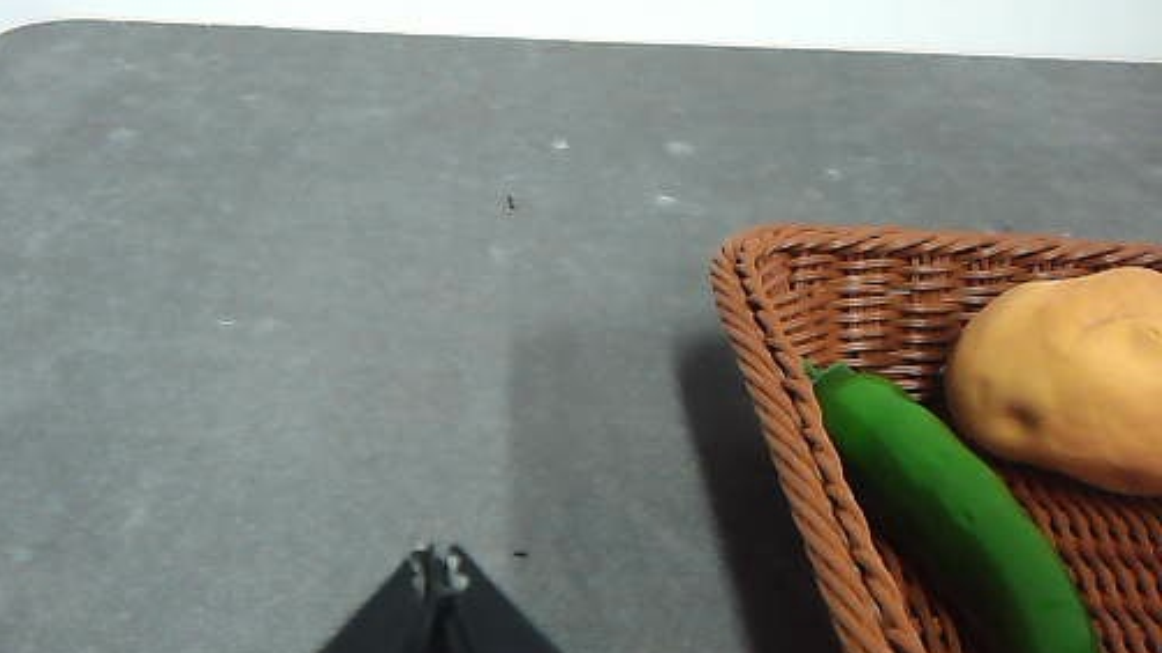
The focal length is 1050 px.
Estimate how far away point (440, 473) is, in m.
0.339
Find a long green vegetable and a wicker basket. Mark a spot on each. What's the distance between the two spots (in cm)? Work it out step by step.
Long green vegetable: at (966, 556), depth ≈ 26.1 cm
Wicker basket: at (795, 392), depth ≈ 27.1 cm
Gap in the image plane ≈ 5.6 cm
Depth gap = 27.1 − 26.1 = 1.0 cm
Straight-line distance = √(gap in the image plane² + depth gap²) = √(5.6² + 1.0²) = 5.7 cm
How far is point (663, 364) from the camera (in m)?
0.397
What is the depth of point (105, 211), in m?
0.489
